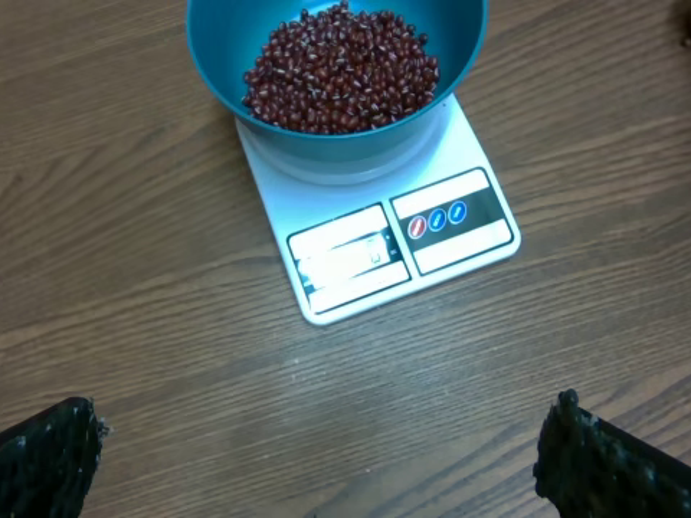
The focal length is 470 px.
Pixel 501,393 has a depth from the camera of 11.8 in.
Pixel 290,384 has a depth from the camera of 11.9 in.
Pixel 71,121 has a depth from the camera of 14.3 in.
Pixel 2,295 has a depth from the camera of 12.7 in.
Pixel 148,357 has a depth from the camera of 12.2 in.
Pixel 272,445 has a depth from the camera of 11.5 in.
